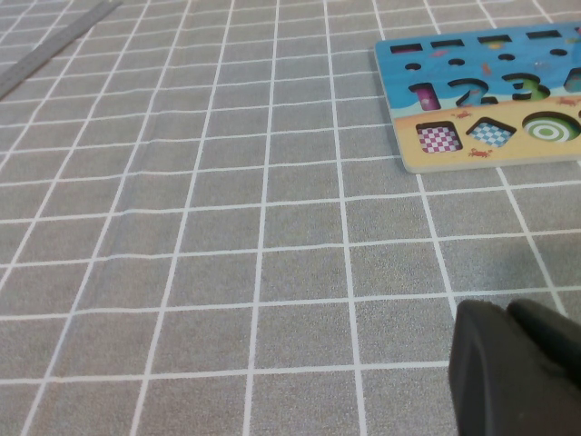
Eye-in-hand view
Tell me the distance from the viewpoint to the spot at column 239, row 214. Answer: Its depth is about 33 cm.
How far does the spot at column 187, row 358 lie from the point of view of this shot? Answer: Depth: 26 cm.
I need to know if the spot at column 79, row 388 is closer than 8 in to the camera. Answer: no
